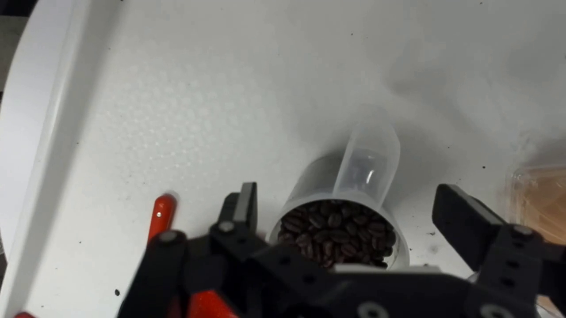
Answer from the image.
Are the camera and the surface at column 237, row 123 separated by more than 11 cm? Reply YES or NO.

YES

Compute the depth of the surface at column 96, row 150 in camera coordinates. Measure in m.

Approximately 0.300 m.

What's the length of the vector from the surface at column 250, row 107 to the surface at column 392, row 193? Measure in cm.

Just about 13.4 cm.

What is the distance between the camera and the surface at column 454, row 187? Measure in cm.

That's 15.2 cm.

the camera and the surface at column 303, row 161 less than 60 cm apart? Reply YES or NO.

YES

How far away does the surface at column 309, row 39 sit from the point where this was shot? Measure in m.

I'd say 0.235 m.

